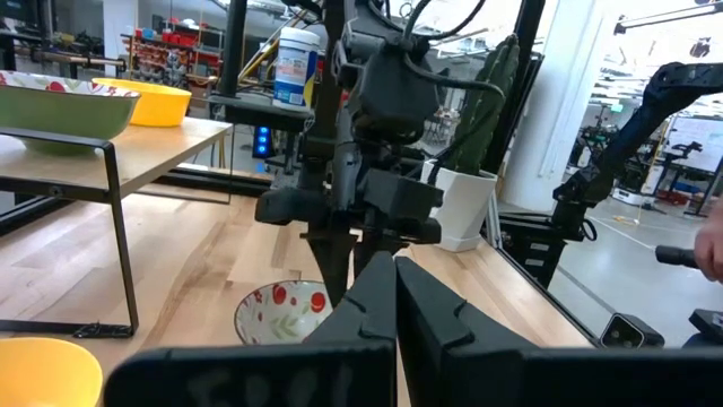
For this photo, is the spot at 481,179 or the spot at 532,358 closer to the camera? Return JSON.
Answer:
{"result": "spot at 532,358"}
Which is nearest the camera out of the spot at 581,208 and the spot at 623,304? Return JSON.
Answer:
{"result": "spot at 581,208"}
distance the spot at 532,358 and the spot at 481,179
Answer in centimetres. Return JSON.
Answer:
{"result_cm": 74.4}
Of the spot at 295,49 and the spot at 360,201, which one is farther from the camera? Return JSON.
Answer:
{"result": "spot at 295,49"}
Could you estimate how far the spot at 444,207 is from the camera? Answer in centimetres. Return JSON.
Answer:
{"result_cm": 76.5}
